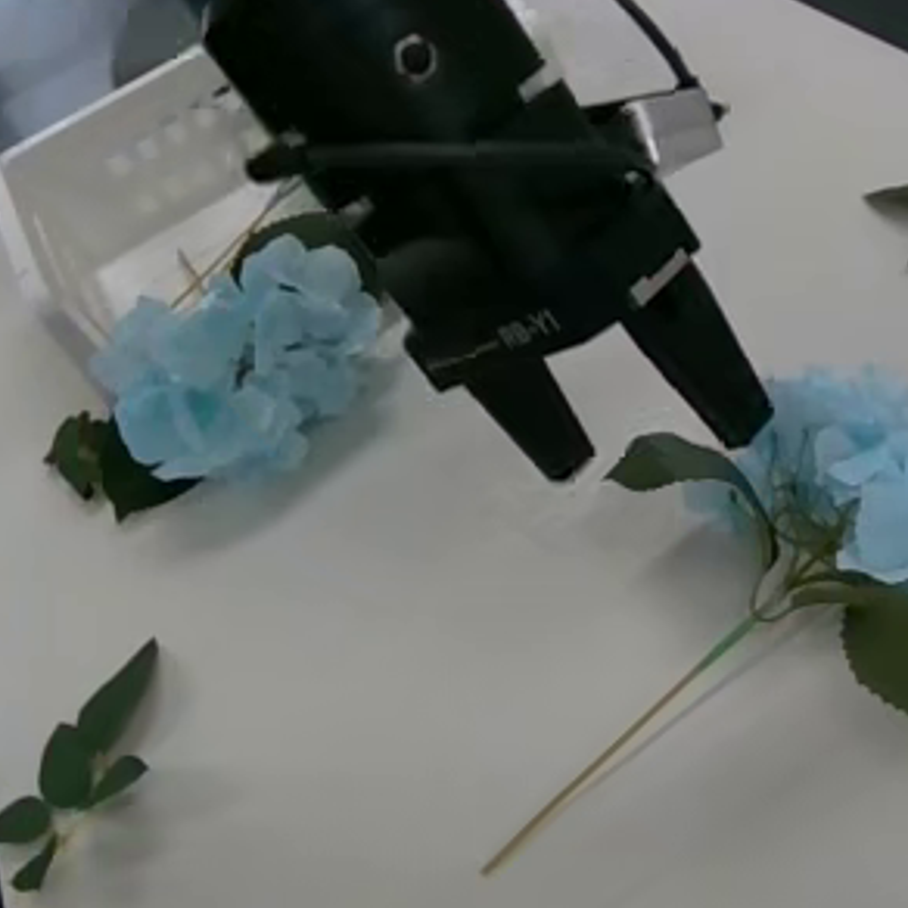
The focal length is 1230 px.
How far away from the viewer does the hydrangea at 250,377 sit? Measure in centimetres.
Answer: Approx. 71.3 cm
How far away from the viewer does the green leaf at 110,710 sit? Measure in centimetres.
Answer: Approx. 64.7 cm
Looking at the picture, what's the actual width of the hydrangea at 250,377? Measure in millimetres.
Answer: Approx. 116 mm
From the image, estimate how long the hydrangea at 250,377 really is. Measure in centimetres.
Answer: Approx. 16.9 cm
